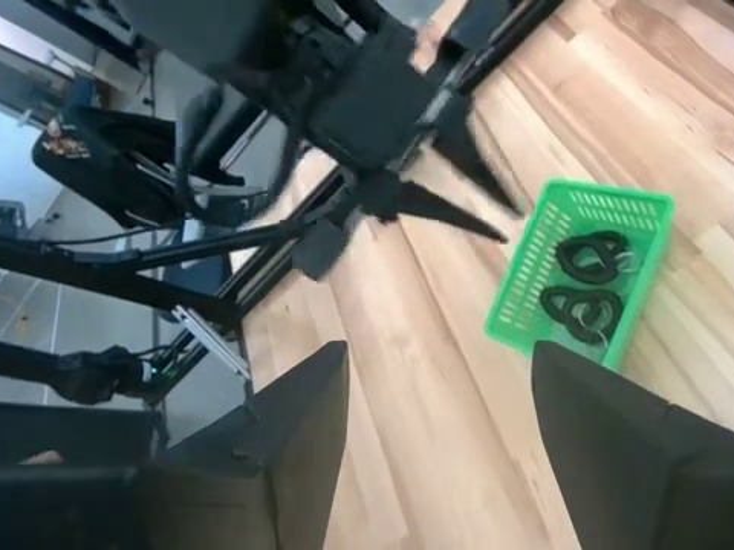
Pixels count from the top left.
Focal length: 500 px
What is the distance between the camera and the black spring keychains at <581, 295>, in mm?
429 mm or so.
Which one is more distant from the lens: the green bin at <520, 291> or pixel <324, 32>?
Farther: the green bin at <520, 291>
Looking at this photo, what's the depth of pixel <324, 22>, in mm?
Somewhere near 253 mm.
